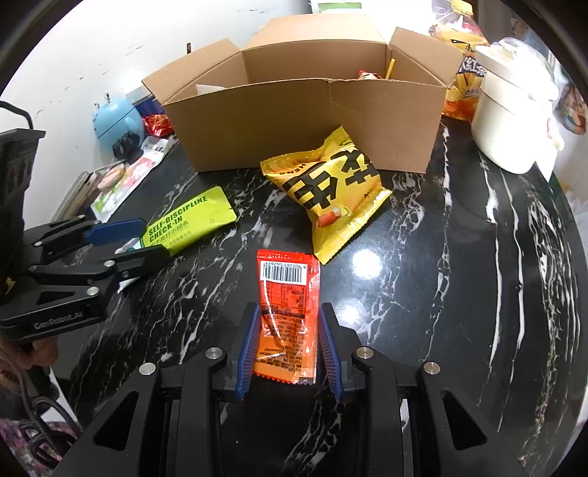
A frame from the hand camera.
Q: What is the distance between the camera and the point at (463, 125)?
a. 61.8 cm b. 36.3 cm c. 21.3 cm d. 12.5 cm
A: c
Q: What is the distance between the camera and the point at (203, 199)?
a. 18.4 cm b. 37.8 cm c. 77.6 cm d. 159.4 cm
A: a
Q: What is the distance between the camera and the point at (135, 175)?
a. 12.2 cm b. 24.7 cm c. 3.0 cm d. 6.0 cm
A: b
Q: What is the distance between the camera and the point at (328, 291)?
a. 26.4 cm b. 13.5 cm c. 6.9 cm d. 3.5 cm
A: b
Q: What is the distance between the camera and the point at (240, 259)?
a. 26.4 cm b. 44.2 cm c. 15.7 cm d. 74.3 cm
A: c
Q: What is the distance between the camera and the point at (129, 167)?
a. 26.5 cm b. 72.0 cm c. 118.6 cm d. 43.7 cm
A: a
